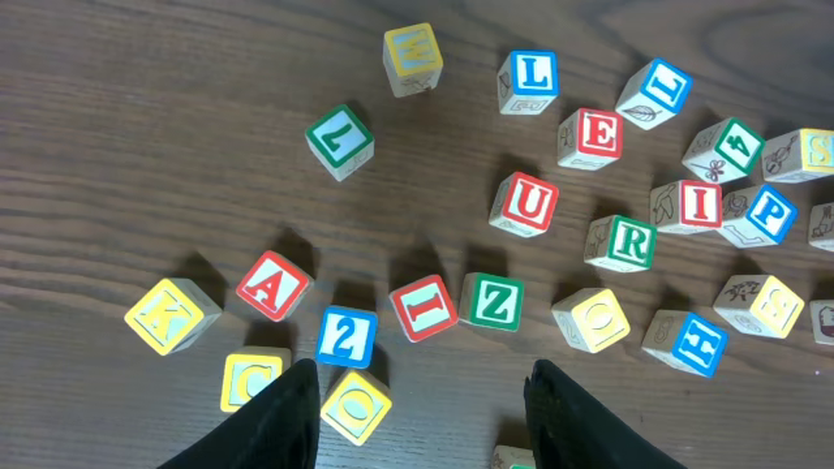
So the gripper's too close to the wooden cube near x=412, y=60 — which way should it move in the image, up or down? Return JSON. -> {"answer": "down"}
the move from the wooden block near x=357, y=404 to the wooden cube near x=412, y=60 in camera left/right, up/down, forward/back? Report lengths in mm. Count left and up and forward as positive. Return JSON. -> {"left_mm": -29, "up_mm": 198, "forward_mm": 28}
